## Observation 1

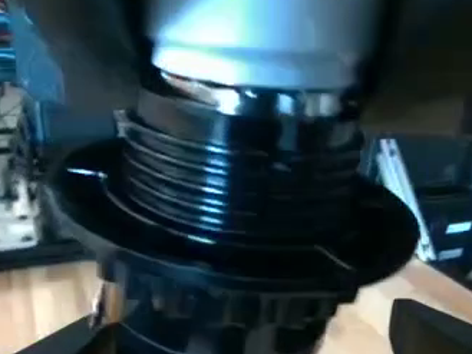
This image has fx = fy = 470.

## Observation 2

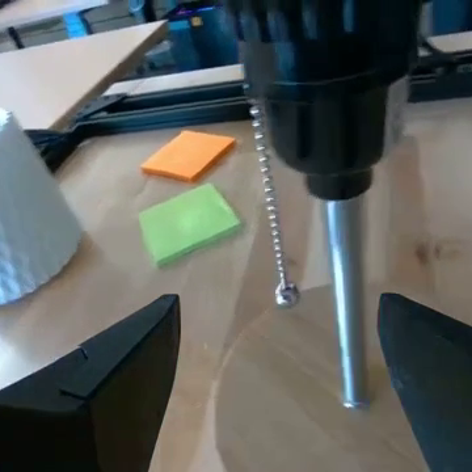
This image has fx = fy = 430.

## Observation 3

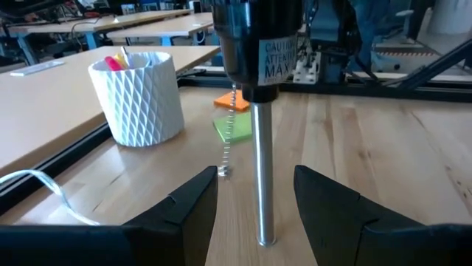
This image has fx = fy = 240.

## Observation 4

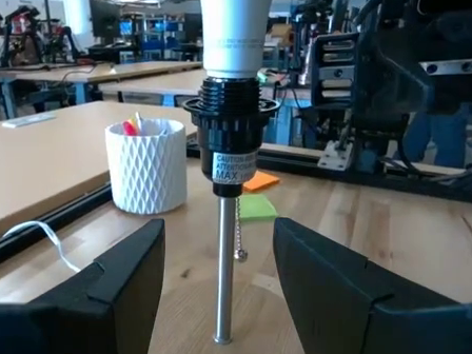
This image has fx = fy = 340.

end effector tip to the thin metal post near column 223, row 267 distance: 13 cm
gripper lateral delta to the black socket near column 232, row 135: Right: 1 cm
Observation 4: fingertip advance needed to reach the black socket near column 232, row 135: 8 cm
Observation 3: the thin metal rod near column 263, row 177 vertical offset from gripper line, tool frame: Down: 3 cm
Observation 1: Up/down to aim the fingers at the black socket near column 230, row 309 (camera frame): Up
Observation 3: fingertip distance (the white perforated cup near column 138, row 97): 27 cm
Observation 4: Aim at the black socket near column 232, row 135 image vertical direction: Up
